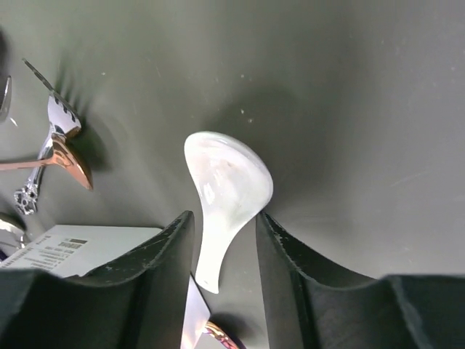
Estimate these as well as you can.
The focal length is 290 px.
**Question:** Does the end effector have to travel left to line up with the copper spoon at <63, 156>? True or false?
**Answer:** True.

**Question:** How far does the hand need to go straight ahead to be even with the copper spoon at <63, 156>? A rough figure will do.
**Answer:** Roughly 3 cm.

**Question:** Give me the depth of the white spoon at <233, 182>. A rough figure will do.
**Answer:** Roughly 14 cm.

